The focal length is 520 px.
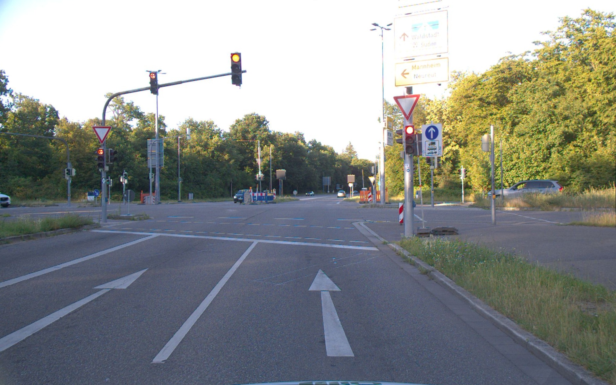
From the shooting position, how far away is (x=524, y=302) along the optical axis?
6257 millimetres

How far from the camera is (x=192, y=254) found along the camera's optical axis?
38.6ft

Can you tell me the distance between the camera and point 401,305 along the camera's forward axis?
676 cm

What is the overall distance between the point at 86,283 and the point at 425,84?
10519 mm

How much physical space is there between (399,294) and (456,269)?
1.62 metres

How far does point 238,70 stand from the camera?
1953cm

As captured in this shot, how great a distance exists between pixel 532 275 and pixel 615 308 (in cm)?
196

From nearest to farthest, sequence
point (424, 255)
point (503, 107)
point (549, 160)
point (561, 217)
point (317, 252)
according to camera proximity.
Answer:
point (424, 255)
point (317, 252)
point (561, 217)
point (549, 160)
point (503, 107)

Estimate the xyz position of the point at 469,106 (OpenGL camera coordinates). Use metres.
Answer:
(19.72, 10.02, -65.43)

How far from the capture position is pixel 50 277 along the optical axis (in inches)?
345

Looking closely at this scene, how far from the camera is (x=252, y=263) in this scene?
10.5 metres

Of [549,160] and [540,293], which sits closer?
[540,293]

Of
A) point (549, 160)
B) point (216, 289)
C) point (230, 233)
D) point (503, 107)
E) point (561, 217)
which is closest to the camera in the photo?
point (216, 289)

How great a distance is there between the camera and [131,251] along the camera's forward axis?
12.1 metres

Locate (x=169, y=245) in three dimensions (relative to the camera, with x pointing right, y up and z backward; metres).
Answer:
(-3.72, -1.38, -13.47)

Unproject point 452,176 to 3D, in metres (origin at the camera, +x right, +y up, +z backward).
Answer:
(16.10, 1.43, -59.76)

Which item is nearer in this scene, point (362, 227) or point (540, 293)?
point (540, 293)

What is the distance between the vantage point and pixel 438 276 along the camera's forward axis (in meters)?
8.78

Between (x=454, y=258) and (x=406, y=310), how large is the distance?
3.40 metres

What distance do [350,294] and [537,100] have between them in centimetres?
4993

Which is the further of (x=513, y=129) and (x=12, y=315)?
(x=513, y=129)

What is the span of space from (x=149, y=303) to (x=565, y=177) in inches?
1862

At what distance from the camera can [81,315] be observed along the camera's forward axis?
612 cm
